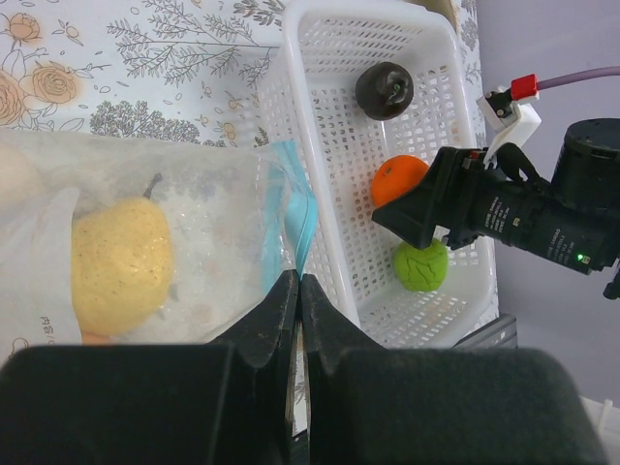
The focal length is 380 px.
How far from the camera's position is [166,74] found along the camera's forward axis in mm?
323

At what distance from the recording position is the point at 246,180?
0.370 metres

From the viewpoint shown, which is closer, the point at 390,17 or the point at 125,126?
the point at 125,126

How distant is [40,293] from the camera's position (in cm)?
23.0

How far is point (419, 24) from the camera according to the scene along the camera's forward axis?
1.291 ft

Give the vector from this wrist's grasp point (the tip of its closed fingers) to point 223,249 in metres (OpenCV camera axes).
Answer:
(-0.074, -0.005, 0.215)

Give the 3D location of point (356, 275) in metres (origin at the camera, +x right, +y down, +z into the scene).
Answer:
(0.065, 0.048, 0.463)

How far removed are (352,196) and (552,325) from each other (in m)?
0.533

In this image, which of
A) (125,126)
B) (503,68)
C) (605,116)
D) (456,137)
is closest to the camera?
(125,126)

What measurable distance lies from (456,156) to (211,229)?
23.3cm

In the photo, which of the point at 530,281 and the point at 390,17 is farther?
the point at 530,281

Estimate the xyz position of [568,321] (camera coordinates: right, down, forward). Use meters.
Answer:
(0.491, 0.157, 0.694)

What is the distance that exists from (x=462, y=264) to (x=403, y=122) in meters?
0.199

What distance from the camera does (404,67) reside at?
0.460m

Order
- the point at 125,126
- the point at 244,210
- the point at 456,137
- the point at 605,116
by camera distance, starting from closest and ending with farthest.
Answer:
the point at 125,126, the point at 244,210, the point at 456,137, the point at 605,116

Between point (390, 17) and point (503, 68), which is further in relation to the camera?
point (503, 68)

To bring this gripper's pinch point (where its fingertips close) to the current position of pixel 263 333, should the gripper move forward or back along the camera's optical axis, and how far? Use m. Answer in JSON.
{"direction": "back", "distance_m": 0.064}

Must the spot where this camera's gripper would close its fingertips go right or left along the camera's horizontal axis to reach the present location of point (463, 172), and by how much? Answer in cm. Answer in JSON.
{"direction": "right", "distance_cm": 15.0}

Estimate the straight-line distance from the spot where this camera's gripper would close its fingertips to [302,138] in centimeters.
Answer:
16.9

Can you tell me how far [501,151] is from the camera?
1.095ft

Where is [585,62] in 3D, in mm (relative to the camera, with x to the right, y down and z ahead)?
(471, -288, 624)

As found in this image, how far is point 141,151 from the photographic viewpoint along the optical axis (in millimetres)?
309

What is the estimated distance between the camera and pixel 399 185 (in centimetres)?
43.8

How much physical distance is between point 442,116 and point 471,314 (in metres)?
0.241

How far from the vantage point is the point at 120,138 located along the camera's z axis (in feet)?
0.981

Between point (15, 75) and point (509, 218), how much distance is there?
1.301 feet

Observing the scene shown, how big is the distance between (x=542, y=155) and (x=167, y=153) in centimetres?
66.7
